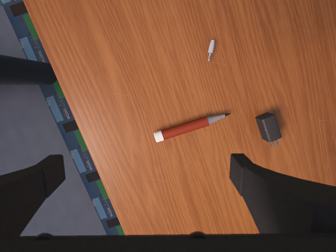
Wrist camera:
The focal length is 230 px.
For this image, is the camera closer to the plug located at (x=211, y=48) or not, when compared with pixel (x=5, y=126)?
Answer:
yes
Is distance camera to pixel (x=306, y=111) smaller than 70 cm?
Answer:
yes
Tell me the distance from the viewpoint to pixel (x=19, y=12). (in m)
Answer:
about 0.922 m
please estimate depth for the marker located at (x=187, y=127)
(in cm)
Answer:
about 40.2 cm
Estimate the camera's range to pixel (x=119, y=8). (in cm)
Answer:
about 37.6 cm
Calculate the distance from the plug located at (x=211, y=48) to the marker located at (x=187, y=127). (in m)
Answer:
about 0.140 m
